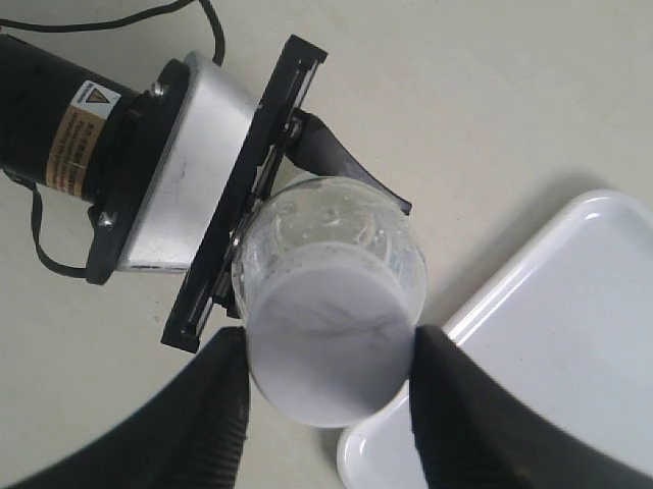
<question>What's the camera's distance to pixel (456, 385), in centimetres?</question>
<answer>I'd say 8.6cm.</answer>
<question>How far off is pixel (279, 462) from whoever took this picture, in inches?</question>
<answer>Its depth is about 2.6in.</answer>
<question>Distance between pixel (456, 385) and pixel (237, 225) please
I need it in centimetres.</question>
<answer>About 16.1cm, straight-line.</answer>
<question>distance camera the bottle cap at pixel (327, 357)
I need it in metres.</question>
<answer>Close to 0.102m.</answer>
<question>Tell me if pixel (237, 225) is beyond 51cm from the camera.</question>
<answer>no</answer>
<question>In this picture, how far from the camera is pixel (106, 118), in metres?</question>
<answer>Maybe 0.206m.</answer>
